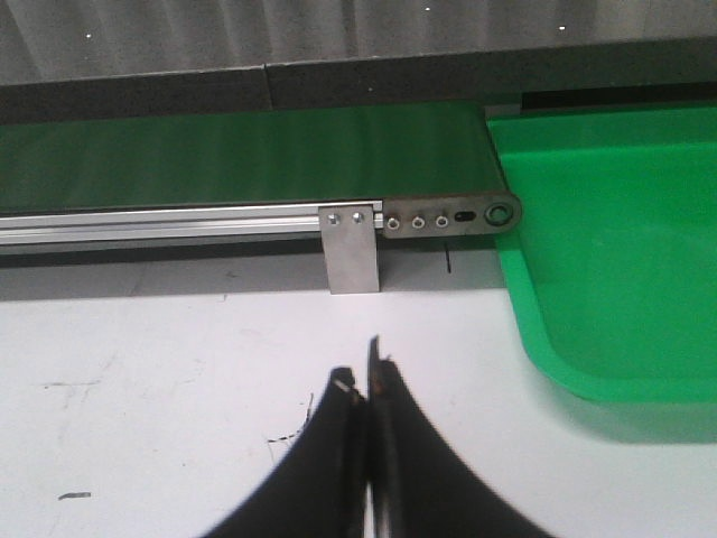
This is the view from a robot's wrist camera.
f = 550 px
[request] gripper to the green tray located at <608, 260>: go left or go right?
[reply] Right
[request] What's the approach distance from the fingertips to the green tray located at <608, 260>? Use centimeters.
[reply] Approx. 25.1 cm
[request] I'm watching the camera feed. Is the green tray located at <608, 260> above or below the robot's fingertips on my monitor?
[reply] Above
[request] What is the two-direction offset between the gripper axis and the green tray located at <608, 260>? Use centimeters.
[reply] Right by 16.5 cm; down by 6.3 cm
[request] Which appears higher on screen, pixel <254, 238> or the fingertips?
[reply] Pixel <254, 238>
